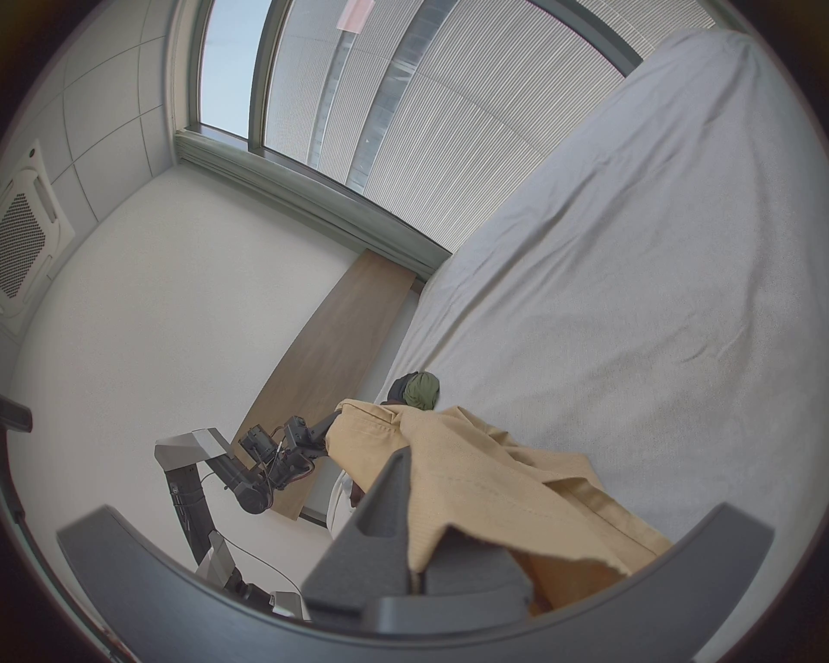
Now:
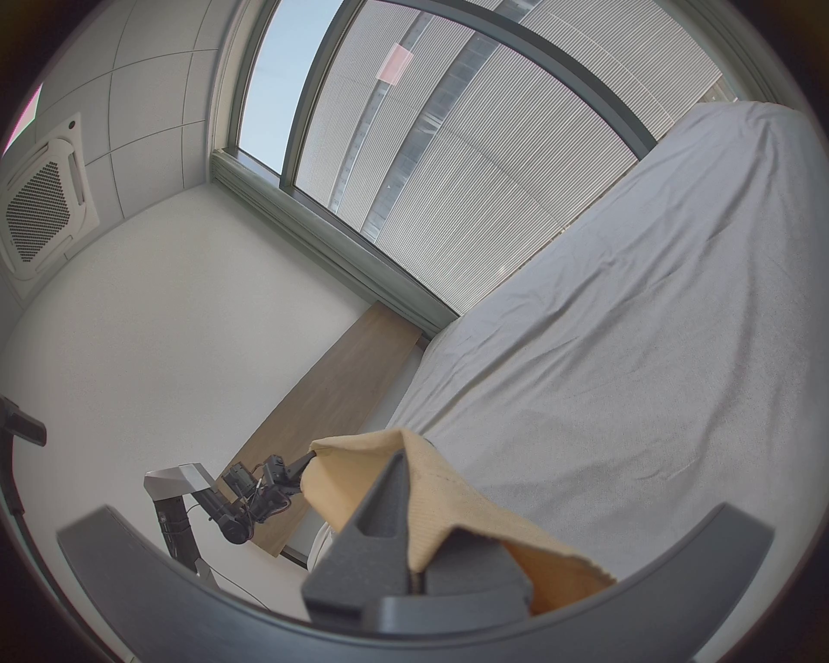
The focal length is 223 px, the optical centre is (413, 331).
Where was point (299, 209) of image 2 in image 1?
[273, 168]
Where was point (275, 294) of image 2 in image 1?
[260, 257]
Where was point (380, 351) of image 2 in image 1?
[375, 298]
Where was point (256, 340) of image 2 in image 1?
[247, 306]
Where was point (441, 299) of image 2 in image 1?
[432, 240]
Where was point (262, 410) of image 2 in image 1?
[262, 374]
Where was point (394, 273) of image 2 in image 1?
[380, 217]
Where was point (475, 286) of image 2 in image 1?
[466, 220]
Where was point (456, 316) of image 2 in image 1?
[450, 254]
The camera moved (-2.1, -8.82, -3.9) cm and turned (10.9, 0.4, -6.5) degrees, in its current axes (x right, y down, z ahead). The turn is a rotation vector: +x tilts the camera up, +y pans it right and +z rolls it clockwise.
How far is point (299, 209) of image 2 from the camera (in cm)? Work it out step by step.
Match in image 1: (273, 168)
Lens distortion: too large to triangulate
Estimated depth ≈ 129.7 cm
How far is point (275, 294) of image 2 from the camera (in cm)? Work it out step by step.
Match in image 1: (260, 257)
Lens distortion: too large to triangulate
Estimated depth ≈ 127.4 cm
